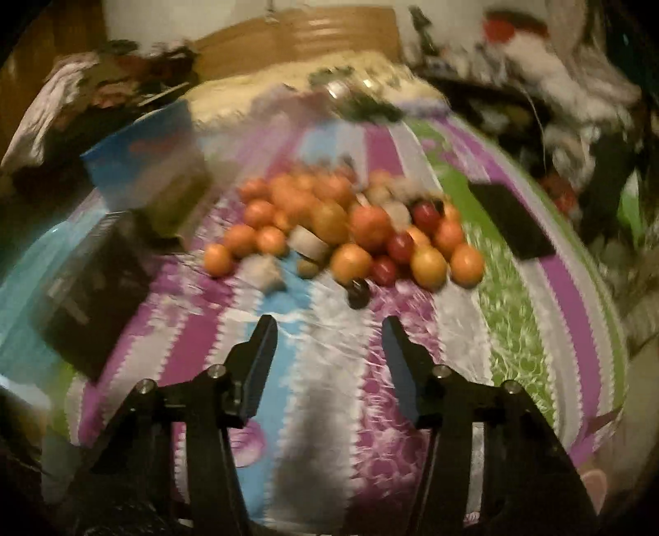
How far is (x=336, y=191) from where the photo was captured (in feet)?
0.838

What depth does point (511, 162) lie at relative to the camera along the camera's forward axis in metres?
0.370

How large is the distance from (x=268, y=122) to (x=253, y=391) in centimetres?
77.7

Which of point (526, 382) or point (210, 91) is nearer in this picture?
point (526, 382)

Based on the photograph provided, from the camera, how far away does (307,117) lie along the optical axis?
0.577 meters

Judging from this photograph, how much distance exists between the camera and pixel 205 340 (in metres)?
0.216

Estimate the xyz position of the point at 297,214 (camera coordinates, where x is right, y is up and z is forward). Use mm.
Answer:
(-28, 50, 258)

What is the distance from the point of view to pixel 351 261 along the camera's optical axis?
23.9cm

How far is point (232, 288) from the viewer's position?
10.30 inches

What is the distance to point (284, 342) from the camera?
208mm

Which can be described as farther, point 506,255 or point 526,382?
point 506,255

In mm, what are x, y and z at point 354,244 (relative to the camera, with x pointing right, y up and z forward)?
(29, 19, 250)

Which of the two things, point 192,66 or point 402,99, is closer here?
point 402,99

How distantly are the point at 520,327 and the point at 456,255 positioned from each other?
3.84 inches

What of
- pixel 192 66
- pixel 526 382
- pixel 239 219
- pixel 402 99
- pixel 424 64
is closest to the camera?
pixel 526 382

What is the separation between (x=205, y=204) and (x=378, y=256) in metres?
0.267

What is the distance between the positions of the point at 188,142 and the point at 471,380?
0.458 m

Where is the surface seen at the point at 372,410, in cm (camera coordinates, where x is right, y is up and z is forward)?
(3.4, -10.5, 15.8)

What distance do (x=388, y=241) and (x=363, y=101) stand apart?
51.7 cm

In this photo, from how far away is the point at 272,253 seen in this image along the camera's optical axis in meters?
0.278

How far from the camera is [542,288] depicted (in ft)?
0.648

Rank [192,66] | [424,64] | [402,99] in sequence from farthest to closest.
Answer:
[192,66]
[424,64]
[402,99]

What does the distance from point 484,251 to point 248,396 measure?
0.906ft
